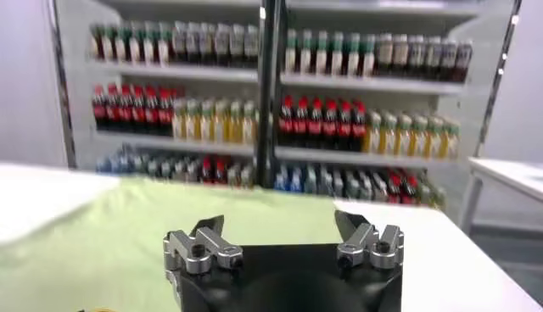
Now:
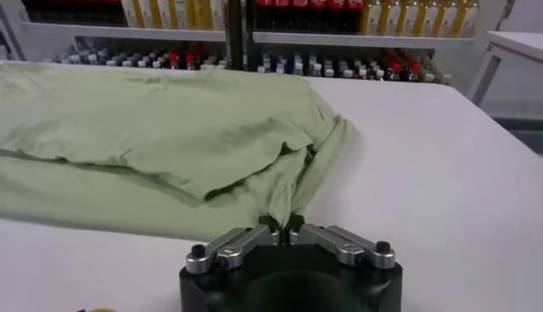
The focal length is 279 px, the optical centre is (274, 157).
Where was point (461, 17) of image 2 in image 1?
[445, 145]
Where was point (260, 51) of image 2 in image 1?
[279, 162]
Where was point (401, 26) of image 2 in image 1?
[397, 150]
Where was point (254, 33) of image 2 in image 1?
[276, 149]
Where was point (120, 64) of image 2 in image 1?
[160, 167]
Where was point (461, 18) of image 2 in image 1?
[445, 146]
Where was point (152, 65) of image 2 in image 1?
[187, 170]
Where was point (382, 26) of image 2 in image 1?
[381, 149]
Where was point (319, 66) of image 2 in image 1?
[330, 178]
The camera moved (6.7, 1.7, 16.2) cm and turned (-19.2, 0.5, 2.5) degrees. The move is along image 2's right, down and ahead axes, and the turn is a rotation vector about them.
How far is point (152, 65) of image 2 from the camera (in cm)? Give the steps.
In image 1: (187, 170)
Lens distortion: small
Without the rotation = (187, 170) rotated by (19.2, -0.5, -2.5) degrees = (179, 78)
Parallax in x = 179 - 152 = 27 px
Pixels from centre = 179 - 274 = -95 px
Depth = (focal length · move right - pixels from centre · move ahead) / parallax = (279 · 6.7 - (-95) · 16.2) / 27 = (1869.3 - (-1539)) / 27 = 3408.3 / 27 = 126.2 cm
